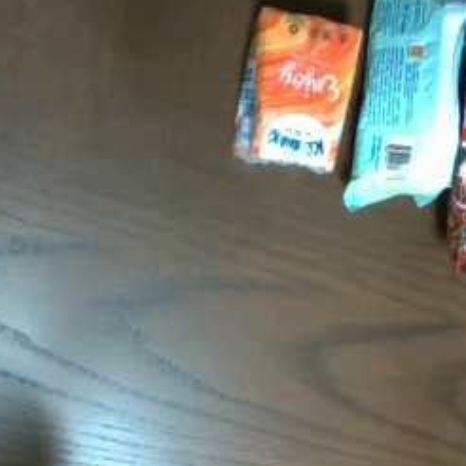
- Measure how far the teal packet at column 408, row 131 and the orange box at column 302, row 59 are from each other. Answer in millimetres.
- Around 66 millimetres.
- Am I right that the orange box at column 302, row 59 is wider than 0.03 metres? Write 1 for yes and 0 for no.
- 1
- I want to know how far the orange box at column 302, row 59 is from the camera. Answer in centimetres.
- Maybe 30.0 centimetres.
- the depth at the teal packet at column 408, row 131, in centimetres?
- It's about 31.4 centimetres away.
